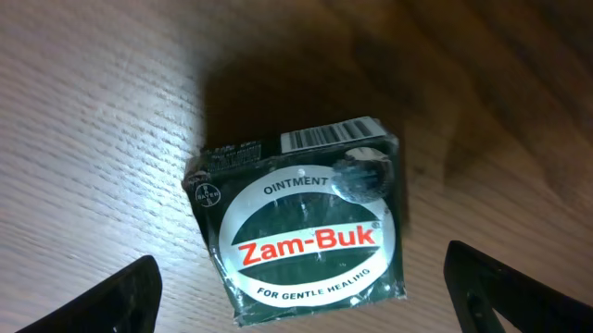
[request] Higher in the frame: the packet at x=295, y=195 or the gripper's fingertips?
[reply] The packet at x=295, y=195.
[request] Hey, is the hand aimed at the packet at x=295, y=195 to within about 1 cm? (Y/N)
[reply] N.
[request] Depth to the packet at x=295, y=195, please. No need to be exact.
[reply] About 9 cm.
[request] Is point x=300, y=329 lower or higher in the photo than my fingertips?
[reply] Lower.
